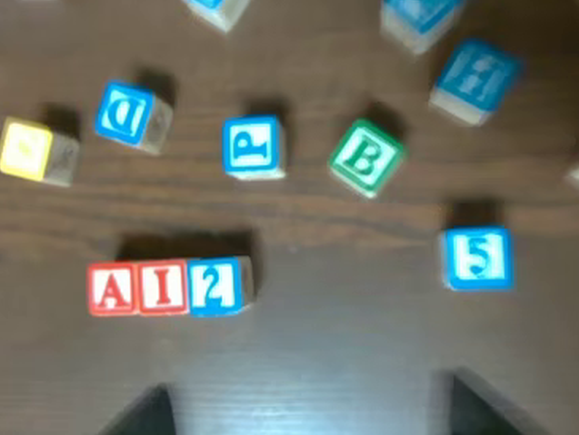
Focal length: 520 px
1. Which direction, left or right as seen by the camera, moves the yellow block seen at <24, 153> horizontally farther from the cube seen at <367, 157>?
Left.
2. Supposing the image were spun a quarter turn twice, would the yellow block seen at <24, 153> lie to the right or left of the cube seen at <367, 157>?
Right.
